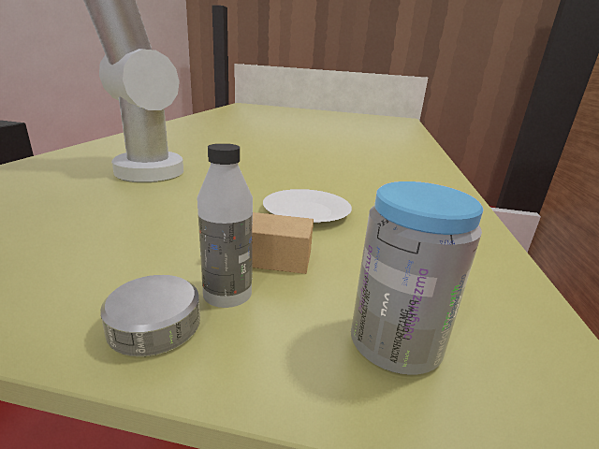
**Question:** distance the bottle at <226, 229> and the can at <151, 315>
**Answer:** 3.9 in

**Question:** distance the plate at <307, 205> and the jar at <414, 274>
**Answer:** 15.8 in

**Question:** distance the point at <550, 244> and the point at <387, 253>
**Answer:** 63.5 in

**Question:** distance the point at <14, 209> and the point at <277, 226>
**Answer:** 17.5 in

**Question:** distance the point at <545, 233> and the point at <300, 220>
**Answer:** 61.3 in

**Question:** What's the distance from my viewpoint to the plate at <307, 205>?
**Answer:** 25.8 in

**Question:** Seen from the camera, which is farther off, the point at <300, 220> or the bottle at <226, 229>?
**Answer:** the point at <300, 220>

